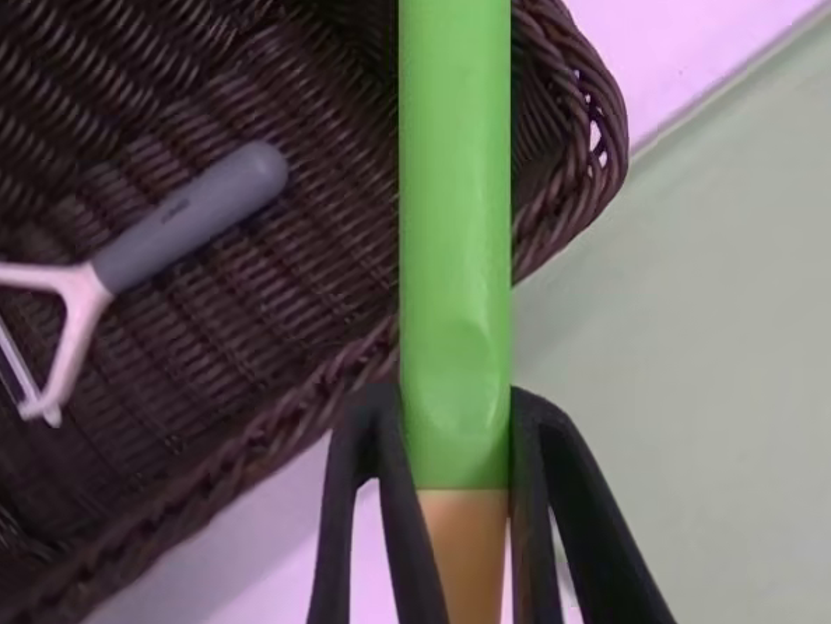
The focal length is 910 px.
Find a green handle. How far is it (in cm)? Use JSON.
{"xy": [453, 10], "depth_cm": 11.4}
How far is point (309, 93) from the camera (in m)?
0.37
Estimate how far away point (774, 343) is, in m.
0.34
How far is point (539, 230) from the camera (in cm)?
26.3
